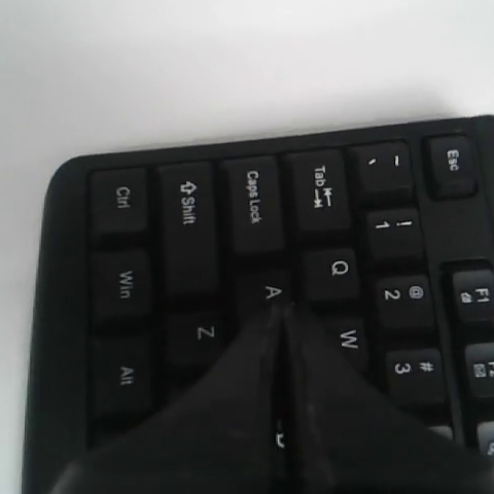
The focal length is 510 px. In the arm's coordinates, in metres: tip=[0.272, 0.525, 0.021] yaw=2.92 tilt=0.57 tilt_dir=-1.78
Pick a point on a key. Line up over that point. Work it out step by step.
Key: pixel (274, 292)
Spot straight below the gripper: (278, 362)
Gap right in the image ≈ -0.002 m
Gap up in the image ≈ 0.019 m
Image right, in the arm's axes = (cos(yaw), sin(yaw)) = (cos(2.92), sin(2.92)) = (-0.976, 0.220)
Image up, in the arm's axes = (-sin(yaw), cos(yaw)) = (-0.220, -0.976)
Move = gap right * image right + gap up * image up = -0.002 * (-0.976, 0.220) + 0.019 * (-0.220, -0.976) = (-0.002, -0.019) m
Goal = tip + move = (0.272, 0.525) + (-0.002, -0.019) = (0.270, 0.506) m
Length of the move = sqrt((-0.002)^2 + (-0.019)^2) = 0.019 m
Lined up before moving (within 0.02 m)? 0.019 < 0.02, so yes
